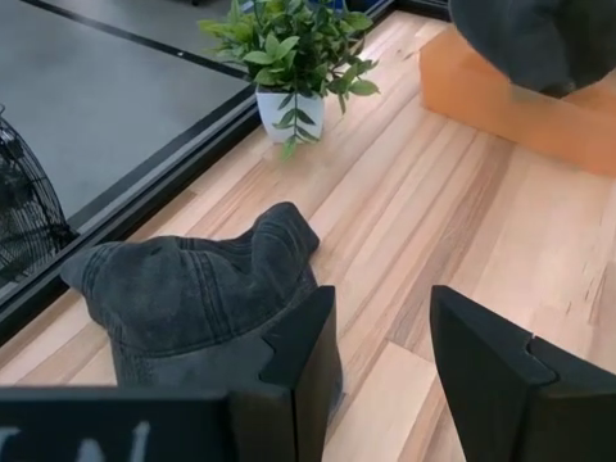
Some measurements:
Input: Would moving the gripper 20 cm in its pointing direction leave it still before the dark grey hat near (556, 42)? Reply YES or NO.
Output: YES.
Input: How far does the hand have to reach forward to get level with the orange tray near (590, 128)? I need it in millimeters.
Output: ~313 mm.
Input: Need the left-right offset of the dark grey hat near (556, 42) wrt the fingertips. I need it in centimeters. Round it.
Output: 18 cm right.
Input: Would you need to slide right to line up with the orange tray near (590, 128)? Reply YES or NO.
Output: YES.
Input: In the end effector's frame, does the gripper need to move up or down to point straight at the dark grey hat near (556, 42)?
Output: Up.
